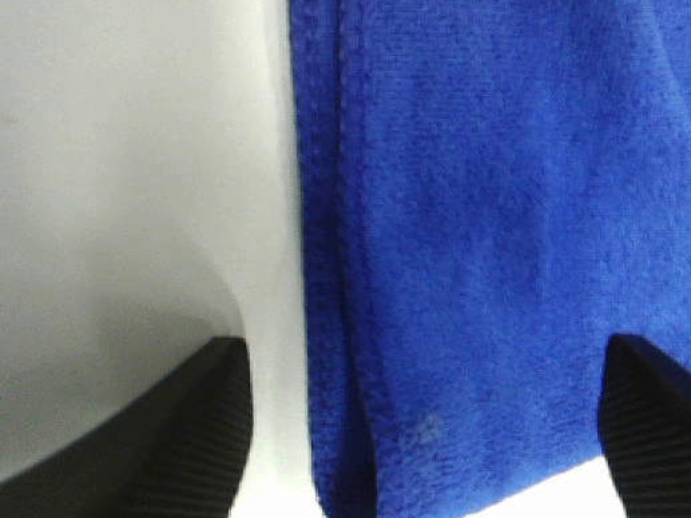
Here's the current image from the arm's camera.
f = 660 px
In the wrist-mounted camera's picture, how far above or below the tool's aim does the towel at (578, 128) appear? (in millimetres) -> Approximately 36 mm up.
how far left-right is the towel at (578, 128) relative to the hand
(in millimetres) -> That's 36 mm right.
How much approach distance remains between the fingertips and the towel at (578, 128)? (in millimetres) -> Close to 48 mm.
